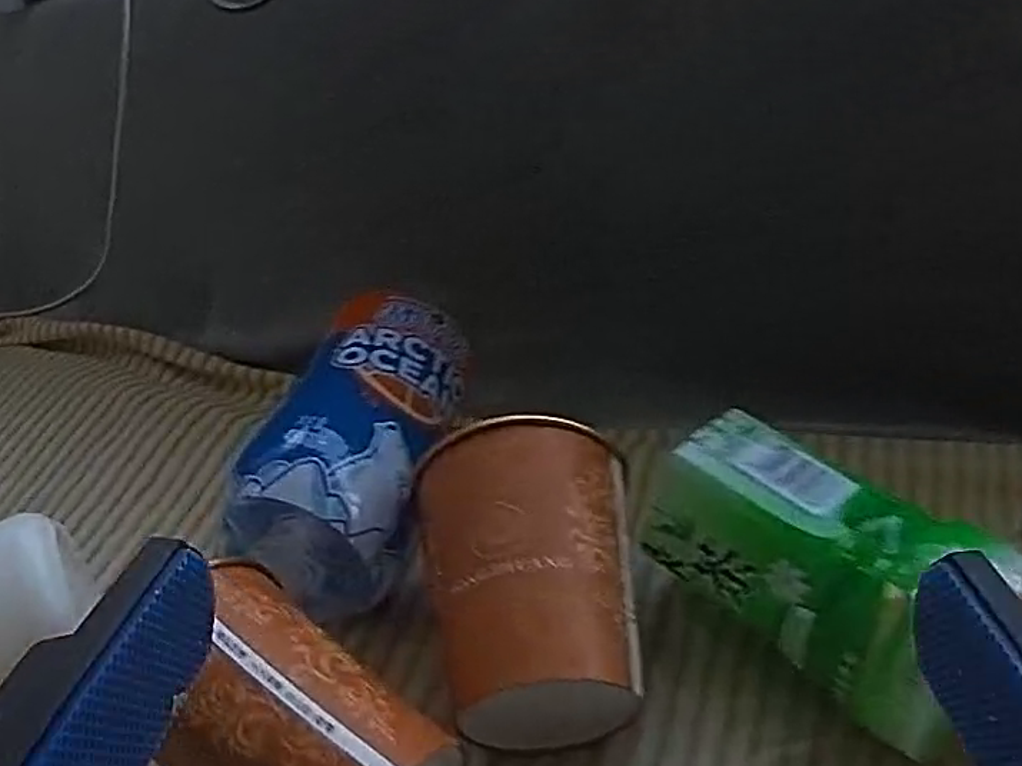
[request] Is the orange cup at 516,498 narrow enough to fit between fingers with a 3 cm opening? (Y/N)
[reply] N
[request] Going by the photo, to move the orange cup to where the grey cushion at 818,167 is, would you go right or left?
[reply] right
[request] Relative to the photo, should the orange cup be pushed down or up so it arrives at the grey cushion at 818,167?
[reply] up
